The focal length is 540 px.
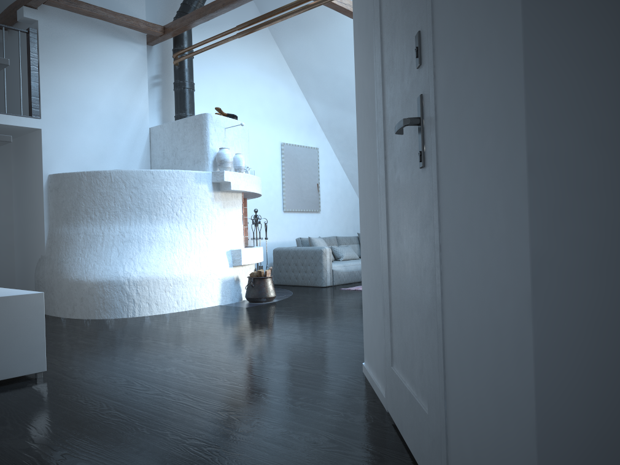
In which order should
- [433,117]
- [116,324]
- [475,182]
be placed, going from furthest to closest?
[116,324] > [433,117] > [475,182]

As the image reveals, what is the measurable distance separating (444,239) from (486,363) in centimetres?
39

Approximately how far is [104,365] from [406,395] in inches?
89.8

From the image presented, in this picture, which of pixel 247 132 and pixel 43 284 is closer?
pixel 43 284

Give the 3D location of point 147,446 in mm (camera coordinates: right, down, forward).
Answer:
(-628, 826, 2097)

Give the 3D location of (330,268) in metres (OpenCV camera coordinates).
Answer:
(0.31, 0.54, 8.32)

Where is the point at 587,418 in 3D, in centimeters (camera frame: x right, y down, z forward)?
(44, 30, 87)

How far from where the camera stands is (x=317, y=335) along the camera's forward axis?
14.2 feet

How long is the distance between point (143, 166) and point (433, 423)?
6342 millimetres

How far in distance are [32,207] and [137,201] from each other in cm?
142

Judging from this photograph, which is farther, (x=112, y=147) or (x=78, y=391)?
(x=112, y=147)

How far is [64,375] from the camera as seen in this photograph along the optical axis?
129 inches

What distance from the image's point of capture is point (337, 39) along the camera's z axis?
8755mm

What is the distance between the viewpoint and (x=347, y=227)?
1079cm

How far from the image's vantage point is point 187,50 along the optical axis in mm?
7072

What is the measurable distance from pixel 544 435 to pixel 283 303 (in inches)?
218

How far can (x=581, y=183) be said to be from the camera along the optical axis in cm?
87

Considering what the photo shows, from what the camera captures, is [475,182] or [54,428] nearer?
[475,182]

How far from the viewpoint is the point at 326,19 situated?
860 cm

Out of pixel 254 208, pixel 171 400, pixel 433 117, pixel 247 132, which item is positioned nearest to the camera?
pixel 433 117

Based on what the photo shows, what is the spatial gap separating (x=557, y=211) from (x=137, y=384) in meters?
2.67

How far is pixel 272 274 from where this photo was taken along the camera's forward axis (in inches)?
362

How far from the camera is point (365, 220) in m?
2.92
